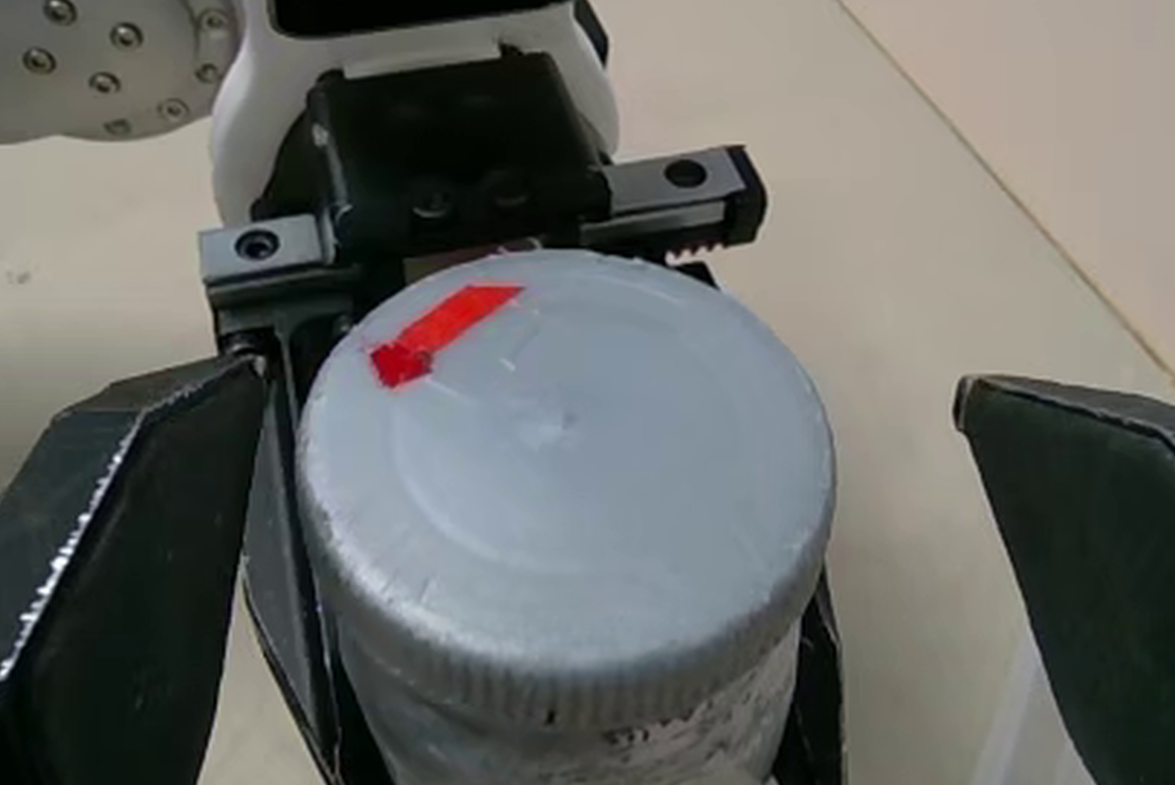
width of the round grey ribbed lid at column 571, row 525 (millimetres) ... 46
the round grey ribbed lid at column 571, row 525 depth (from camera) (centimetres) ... 9.5
